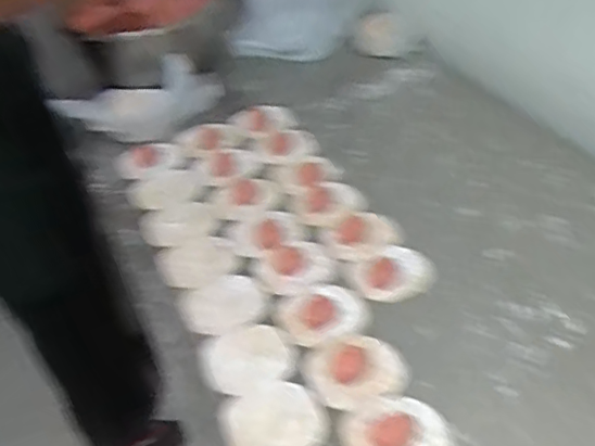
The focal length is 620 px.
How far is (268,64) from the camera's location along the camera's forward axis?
1.087m

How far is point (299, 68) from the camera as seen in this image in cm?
109.8

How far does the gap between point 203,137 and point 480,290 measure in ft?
1.601

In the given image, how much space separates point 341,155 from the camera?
2.901ft

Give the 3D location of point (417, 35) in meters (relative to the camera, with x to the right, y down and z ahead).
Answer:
(0.212, -0.332, 1.087)

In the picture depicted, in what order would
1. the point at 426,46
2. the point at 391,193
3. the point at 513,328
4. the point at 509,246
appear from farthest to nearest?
the point at 426,46, the point at 391,193, the point at 509,246, the point at 513,328

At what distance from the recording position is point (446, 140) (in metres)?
0.849

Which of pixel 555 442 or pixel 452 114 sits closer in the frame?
pixel 555 442

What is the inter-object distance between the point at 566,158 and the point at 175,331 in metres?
0.518

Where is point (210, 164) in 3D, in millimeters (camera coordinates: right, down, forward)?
(-127, -85, 902)

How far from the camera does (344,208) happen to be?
31.05 inches

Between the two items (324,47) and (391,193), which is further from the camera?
(324,47)

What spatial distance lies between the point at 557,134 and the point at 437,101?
18.0cm

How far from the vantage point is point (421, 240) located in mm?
735

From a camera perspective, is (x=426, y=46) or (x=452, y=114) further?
(x=426, y=46)

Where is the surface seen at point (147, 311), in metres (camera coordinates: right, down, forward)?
(-0.169, 0.100, 0.708)

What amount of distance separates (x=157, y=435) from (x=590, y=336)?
1164 millimetres

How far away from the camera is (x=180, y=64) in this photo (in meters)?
1.029

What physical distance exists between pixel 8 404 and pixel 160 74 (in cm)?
131.1

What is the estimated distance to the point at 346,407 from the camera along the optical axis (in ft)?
1.919

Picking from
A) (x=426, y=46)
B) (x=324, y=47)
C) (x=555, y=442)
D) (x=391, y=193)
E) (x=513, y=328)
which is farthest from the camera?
(x=324, y=47)

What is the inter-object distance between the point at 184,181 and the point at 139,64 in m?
0.319

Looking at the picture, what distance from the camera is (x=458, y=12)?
996mm
